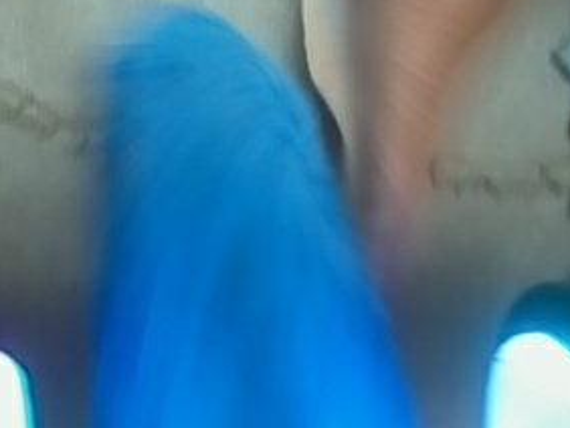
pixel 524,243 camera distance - 116 millimeters
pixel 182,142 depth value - 100 millimeters
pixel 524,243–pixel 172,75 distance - 65 millimeters
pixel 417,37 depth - 103 millimeters
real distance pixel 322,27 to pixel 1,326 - 69 millimeters
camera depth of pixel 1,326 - 104 millimeters
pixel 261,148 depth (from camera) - 102 millimeters
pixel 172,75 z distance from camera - 100 millimeters
